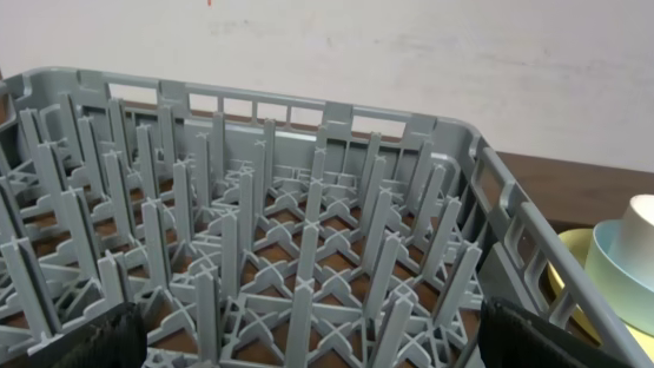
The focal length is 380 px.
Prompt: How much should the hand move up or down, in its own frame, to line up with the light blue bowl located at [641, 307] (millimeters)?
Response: 147 mm down

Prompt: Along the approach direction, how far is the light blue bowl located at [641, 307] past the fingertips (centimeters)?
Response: around 15.7 cm

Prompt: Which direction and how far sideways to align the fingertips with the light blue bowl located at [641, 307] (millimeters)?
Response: 264 mm right

